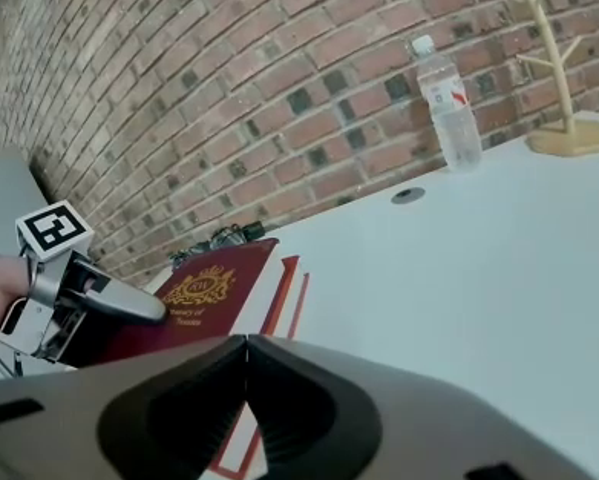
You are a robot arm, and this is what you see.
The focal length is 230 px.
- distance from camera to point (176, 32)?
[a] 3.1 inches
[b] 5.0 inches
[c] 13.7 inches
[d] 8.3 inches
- c
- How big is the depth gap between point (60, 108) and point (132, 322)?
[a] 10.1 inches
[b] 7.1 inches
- a
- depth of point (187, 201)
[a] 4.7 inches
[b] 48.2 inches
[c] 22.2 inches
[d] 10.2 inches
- c
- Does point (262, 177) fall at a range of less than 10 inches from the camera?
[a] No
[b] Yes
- a
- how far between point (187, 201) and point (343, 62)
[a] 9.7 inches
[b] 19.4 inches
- b
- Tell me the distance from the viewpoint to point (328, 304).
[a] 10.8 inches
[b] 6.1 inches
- a
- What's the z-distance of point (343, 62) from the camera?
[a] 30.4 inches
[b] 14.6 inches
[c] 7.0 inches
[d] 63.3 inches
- b
